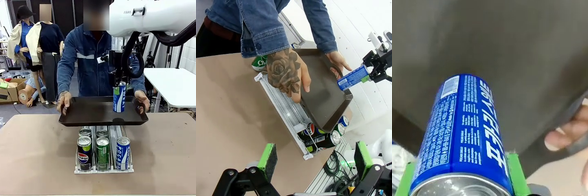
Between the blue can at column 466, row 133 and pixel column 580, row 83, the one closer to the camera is the blue can at column 466, row 133.
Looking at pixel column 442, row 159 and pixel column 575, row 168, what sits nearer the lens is pixel column 442, row 159.
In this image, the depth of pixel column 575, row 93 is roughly 308 mm.
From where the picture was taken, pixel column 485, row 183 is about 101 mm away.
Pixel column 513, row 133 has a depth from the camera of 326 mm.
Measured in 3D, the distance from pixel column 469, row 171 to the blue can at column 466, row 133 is 29 mm.
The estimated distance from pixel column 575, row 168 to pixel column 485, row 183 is 492 mm.
